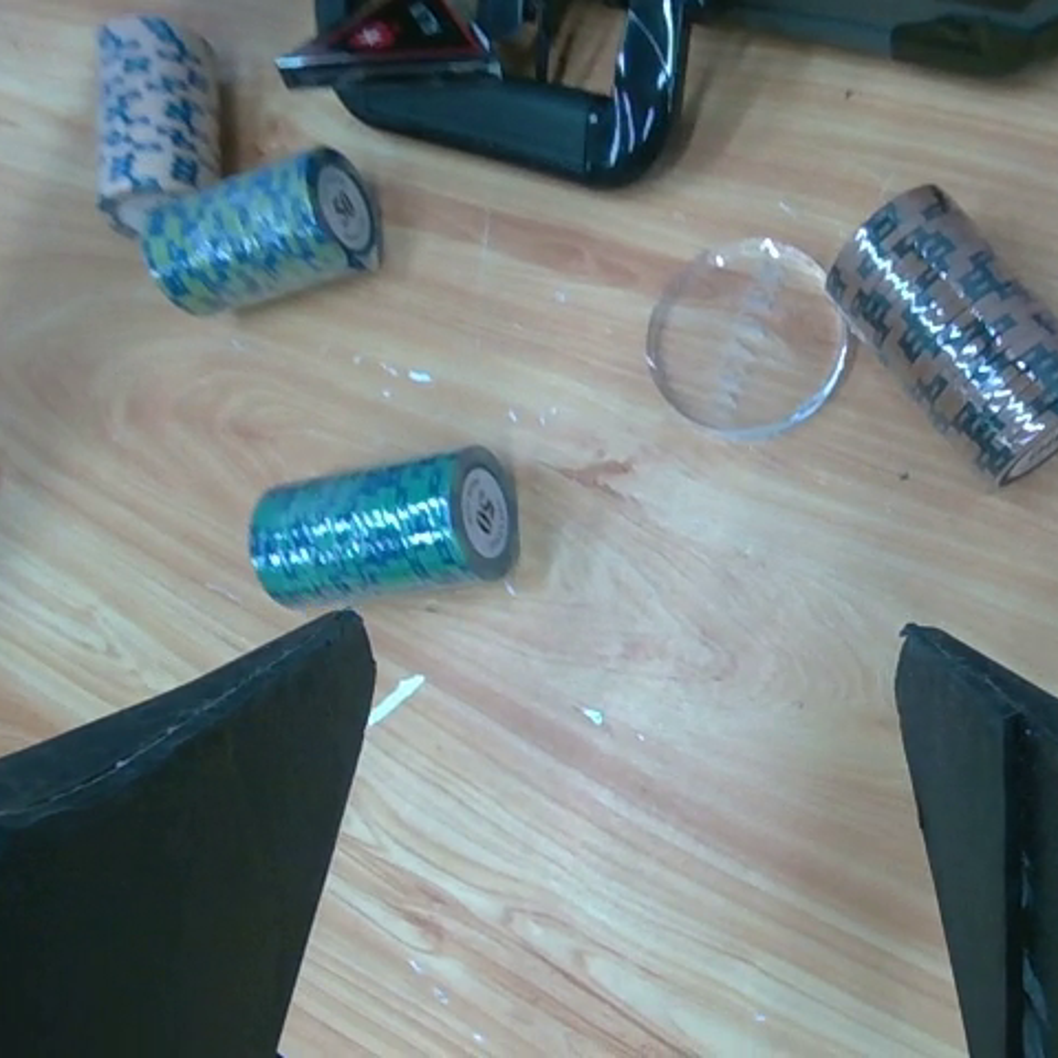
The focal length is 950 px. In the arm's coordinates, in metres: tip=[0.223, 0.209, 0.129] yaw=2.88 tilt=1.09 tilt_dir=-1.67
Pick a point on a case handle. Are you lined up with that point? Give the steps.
Case handle: pixel (558, 111)
Spot straight below the gripper: (782, 665)
Error right in the picture ≈ -0.056 m
Error up in the picture ≈ 0.163 m
Picture right, in the arm's axes = (cos(yaw), sin(yaw)) = (cos(2.88), sin(2.88)) = (-0.966, 0.259)
Picture up, in the arm's axes = (-sin(yaw), cos(yaw)) = (-0.259, -0.966)
Move = error right × picture right + error up × picture up = -0.056 × (-0.966, 0.259) + 0.163 × (-0.259, -0.966) = (0.012, -0.172) m
Target = tip + move = (0.223, 0.209) + (0.012, -0.172) = (0.235, 0.037) m
Distance to move = √(0.012² + (-0.172)²) = 0.172 m
Lined up (within 0.02 m)? 0.172 ≥ 0.02, so no
